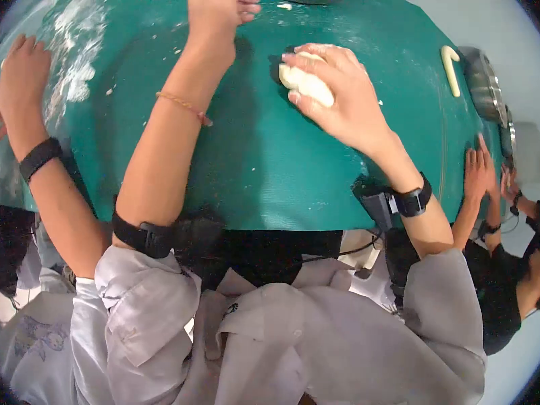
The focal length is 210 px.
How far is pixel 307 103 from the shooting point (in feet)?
0.66

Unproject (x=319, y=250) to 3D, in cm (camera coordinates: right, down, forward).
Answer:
(10.0, 9.7, 40.7)

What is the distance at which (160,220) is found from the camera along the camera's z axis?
17.6 centimetres

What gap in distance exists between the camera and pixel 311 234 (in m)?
0.41

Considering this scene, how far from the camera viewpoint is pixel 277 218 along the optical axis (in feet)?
0.86

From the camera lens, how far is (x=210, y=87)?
168mm

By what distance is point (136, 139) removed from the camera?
0.15 m

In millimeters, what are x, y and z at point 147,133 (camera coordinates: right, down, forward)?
(-105, -59, 149)

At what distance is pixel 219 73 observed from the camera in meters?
0.17

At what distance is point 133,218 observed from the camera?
154 millimetres

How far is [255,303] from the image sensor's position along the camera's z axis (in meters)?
0.25
